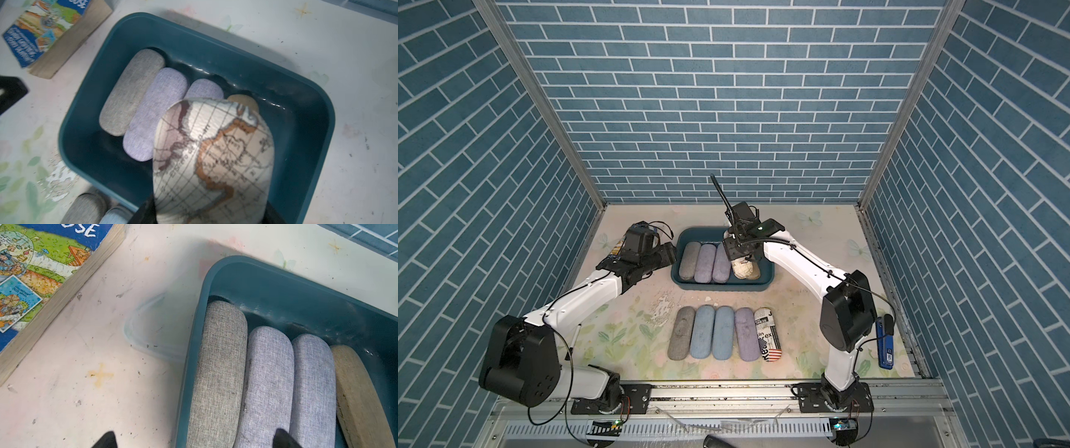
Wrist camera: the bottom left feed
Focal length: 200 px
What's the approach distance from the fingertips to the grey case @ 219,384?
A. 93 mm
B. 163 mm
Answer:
A. 93 mm
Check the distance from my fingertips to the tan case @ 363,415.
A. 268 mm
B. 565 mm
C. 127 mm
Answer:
A. 268 mm
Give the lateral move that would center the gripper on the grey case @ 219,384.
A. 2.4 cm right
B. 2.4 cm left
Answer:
A. 2.4 cm right
